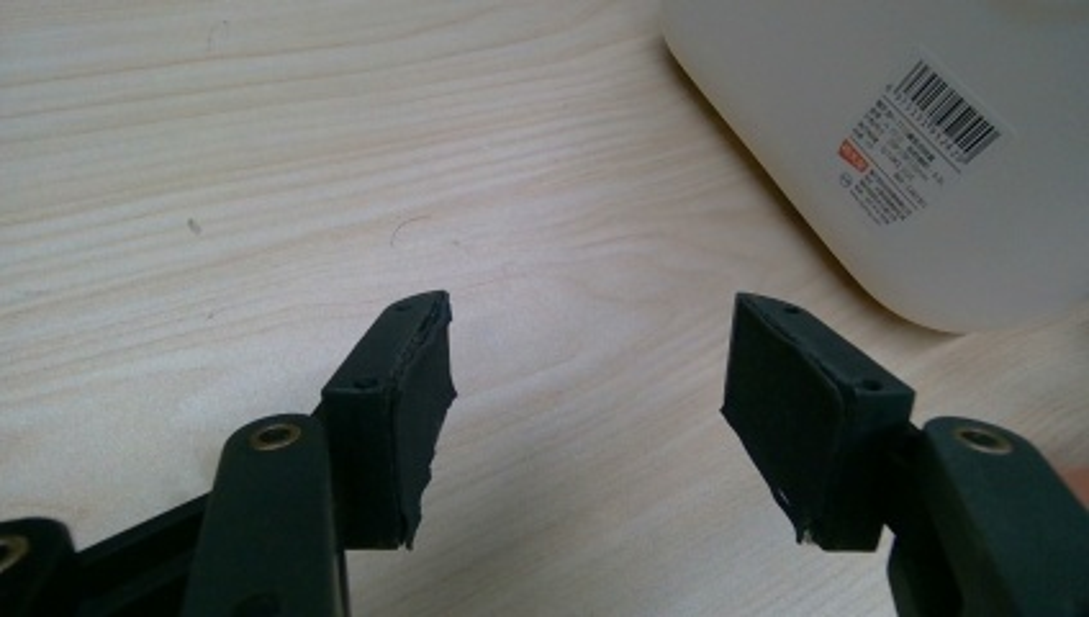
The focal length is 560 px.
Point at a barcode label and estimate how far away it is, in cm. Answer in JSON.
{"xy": [951, 116], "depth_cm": 12.3}
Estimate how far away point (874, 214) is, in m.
0.148
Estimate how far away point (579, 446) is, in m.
0.136
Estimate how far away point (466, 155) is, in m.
0.177
